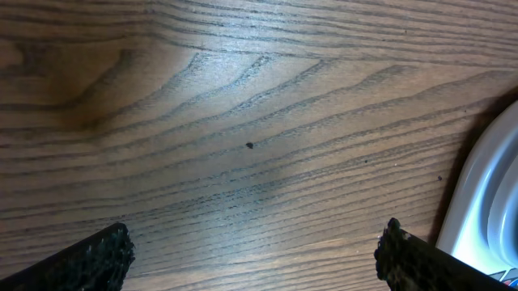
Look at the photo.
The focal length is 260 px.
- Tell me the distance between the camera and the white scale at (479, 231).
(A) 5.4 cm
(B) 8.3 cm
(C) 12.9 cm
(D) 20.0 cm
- D
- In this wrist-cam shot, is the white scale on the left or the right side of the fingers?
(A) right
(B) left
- A
